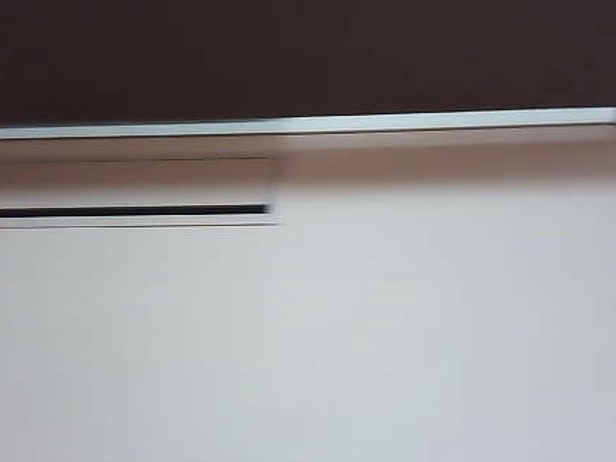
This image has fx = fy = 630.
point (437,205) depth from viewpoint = 50.2 centimeters.
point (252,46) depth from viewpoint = 54.9 centimeters.
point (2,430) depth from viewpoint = 33.6 centimeters.
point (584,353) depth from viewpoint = 36.1 centimeters.
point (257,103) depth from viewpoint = 58.5 centimeters.
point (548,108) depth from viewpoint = 57.3 centimeters.
